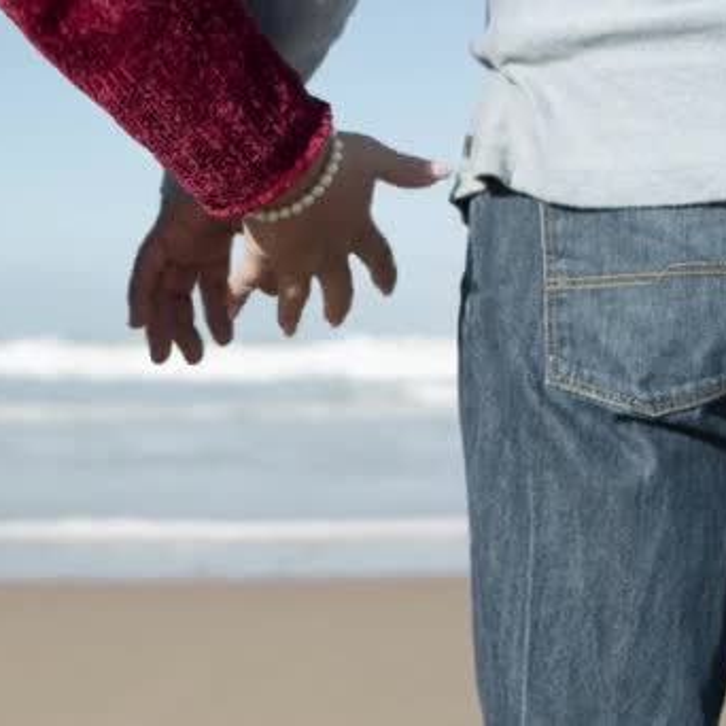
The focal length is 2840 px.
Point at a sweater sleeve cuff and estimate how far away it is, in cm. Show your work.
Location: (285, 177)
Edge pixels: (223, 217), (332, 130)
Span in pixels = sqrt((332 - 223)**2 + (217 - 130)**2) = 139 px
Physical span ~ 8.1 cm
Distance from the camera = focal length * physical span / span in pixels = 2840 * 8.1 / 139 = 165.5 cm
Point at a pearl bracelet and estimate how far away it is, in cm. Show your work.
Location: (310, 192)
Edge pixels: (255, 221), (342, 156)
Span in pixels = sqrt((342 - 255)**2 + (221 - 156)**2) = 109 px
Physical span ~ 6.5 cm
Distance from the camera = focal length * physical span / span in pixels = 2840 * 6.5 / 109 = 169.4 cm
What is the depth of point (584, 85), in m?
1.66
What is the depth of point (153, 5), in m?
1.57
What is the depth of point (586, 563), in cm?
168.4
